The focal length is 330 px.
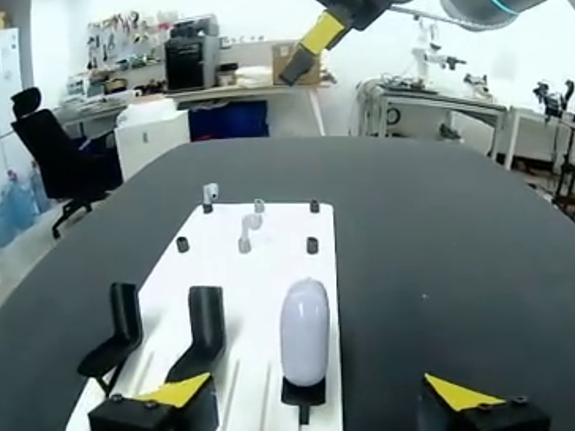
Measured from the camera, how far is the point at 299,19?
8.617 feet

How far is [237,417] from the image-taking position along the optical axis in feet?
0.494

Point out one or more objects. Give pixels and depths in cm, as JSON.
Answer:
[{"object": "case", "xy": [302, 329], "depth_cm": 14.1}, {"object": "board", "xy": [253, 333], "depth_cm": 20.6}]

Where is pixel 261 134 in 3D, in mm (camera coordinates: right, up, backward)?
(-234, 707, -2862)

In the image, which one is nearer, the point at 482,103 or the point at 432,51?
the point at 482,103

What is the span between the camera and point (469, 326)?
0.678 feet

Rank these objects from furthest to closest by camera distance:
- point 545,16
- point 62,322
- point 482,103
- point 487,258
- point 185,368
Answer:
point 545,16 → point 482,103 → point 487,258 → point 62,322 → point 185,368

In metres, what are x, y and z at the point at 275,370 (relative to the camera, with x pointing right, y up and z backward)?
(-0.008, -0.089, -0.179)

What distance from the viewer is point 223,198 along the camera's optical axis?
0.430 m

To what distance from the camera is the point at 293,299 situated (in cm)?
15.2

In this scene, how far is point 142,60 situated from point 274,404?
3.500m

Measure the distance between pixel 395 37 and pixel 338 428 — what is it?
3113mm

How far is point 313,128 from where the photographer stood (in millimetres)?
2964

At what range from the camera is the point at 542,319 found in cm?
20.1

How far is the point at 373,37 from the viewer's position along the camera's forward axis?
2.602 metres

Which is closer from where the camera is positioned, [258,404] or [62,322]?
[258,404]

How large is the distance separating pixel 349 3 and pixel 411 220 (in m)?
0.246

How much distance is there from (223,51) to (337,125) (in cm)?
125.5
